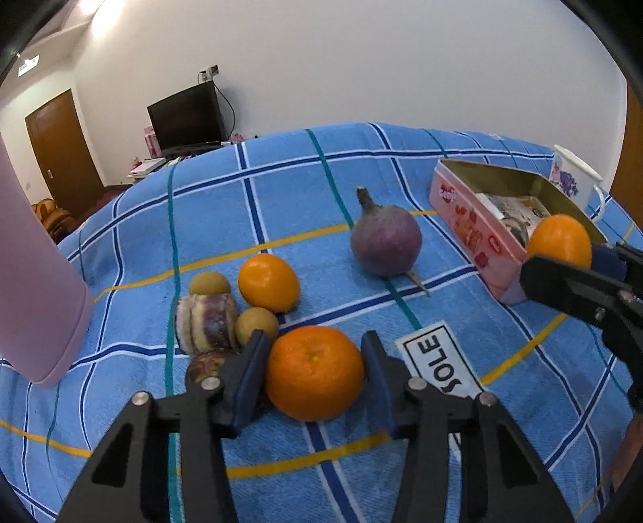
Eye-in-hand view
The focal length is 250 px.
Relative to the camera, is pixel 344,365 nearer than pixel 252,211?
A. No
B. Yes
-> B
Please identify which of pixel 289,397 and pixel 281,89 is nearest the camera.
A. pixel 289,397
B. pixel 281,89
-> A
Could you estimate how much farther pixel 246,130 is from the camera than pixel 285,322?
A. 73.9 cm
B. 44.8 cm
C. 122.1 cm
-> C
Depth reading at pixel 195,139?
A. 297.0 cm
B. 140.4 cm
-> B
